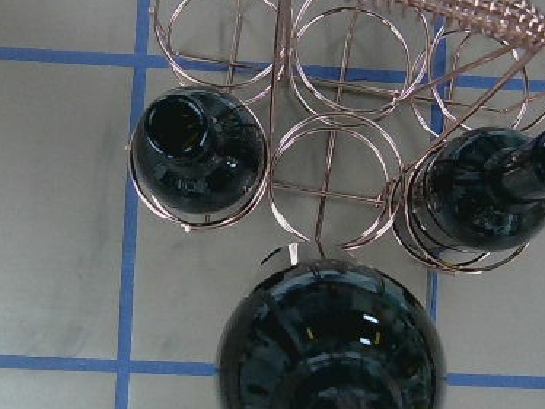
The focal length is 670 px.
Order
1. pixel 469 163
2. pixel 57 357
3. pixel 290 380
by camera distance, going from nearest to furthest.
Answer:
pixel 290 380 < pixel 469 163 < pixel 57 357

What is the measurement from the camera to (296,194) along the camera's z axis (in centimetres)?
53.0

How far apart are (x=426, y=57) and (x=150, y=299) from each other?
11.33 inches

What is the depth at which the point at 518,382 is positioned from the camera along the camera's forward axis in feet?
1.71

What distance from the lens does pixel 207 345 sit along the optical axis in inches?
20.57

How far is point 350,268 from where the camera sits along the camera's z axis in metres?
0.22

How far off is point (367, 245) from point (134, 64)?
23.1 cm

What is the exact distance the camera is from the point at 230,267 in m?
0.53

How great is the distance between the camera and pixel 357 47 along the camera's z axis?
0.54m

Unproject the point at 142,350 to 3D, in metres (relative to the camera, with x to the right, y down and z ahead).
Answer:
(-0.101, 0.113, 0.522)

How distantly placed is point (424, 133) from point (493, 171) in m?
0.20

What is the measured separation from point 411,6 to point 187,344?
36.4cm

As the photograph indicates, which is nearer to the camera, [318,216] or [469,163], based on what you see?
[469,163]

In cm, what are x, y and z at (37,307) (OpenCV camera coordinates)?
(-18.0, 8.0, 52.4)

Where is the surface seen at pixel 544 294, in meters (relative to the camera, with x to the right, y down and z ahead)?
(0.217, 0.072, 0.526)

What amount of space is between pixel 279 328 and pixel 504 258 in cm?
36.7

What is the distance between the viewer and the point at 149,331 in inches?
20.59

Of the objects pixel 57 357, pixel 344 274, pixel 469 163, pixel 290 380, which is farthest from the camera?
pixel 57 357

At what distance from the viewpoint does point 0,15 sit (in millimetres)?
537

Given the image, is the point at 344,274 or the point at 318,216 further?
the point at 318,216

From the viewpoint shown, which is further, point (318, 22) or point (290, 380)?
point (318, 22)

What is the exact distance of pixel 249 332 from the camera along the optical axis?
0.706 feet

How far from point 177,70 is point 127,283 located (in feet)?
0.55
